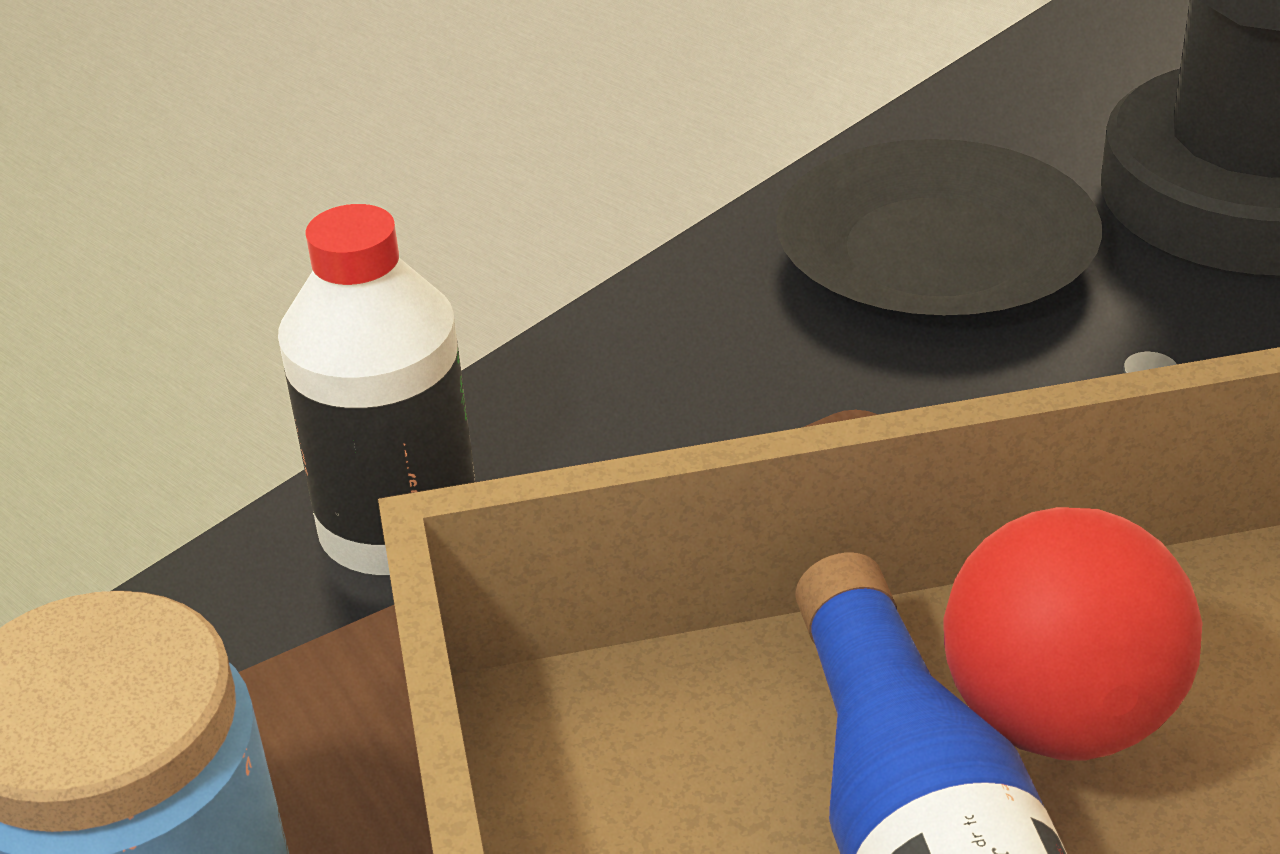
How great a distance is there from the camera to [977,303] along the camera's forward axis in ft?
2.657

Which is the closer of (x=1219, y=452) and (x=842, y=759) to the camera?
(x=842, y=759)

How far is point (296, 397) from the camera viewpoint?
682 mm

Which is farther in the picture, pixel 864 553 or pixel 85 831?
pixel 864 553

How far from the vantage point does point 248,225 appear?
2.432 metres

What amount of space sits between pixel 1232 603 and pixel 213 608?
36.1cm

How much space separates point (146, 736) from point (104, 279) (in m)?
1.957

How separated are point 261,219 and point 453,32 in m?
0.521

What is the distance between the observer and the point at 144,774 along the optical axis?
476 millimetres

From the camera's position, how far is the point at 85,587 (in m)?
1.927

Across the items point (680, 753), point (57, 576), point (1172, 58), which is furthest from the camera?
point (57, 576)

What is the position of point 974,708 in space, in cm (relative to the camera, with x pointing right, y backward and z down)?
(10.0, -58.5, 8.4)

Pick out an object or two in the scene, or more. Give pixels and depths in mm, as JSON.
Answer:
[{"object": "plate", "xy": [939, 227], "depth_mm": 873}]

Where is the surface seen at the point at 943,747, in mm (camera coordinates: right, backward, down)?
(86, -557, 91)

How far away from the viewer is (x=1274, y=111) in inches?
32.13

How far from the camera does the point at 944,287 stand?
2.745ft

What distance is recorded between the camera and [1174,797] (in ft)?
2.018

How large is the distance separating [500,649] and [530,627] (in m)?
0.014
